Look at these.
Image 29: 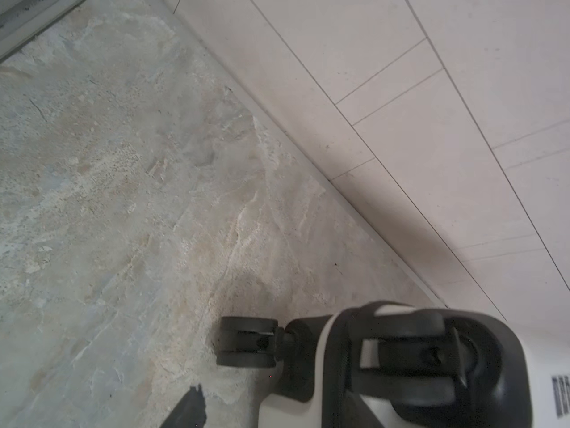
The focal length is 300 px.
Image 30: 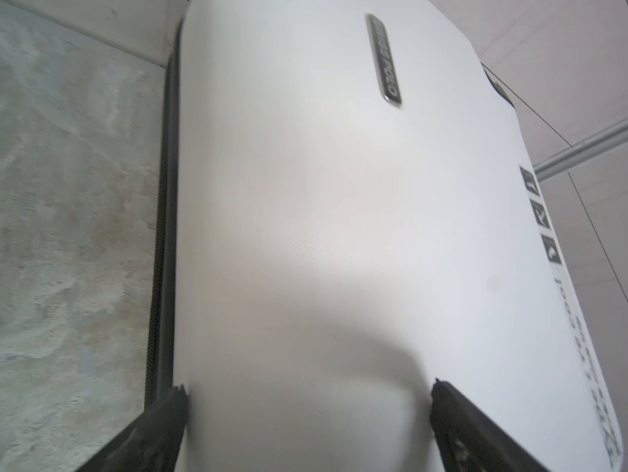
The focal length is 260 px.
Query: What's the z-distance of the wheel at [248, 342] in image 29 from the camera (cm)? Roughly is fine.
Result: ~27cm.
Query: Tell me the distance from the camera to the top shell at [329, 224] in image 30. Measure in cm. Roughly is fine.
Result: ~10cm.
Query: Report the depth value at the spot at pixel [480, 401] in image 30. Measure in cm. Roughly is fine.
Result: ~11cm.
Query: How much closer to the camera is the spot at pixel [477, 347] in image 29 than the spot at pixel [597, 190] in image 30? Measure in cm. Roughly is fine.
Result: 42cm.
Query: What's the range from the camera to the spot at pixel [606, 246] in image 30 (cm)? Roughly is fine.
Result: ~59cm.
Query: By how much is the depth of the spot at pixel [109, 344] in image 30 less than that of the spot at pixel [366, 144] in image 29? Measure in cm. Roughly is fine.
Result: 23cm.
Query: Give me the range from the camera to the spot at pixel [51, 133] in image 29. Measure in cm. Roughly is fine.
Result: ~25cm.
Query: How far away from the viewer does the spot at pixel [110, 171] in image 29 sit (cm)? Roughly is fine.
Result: ~27cm.
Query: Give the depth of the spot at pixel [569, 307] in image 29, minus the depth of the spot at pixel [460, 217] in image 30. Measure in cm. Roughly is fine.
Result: 41cm.
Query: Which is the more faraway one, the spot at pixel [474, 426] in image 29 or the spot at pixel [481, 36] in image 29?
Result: The spot at pixel [481, 36] in image 29.
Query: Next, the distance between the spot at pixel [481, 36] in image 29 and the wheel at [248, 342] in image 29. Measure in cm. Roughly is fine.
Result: ~36cm.
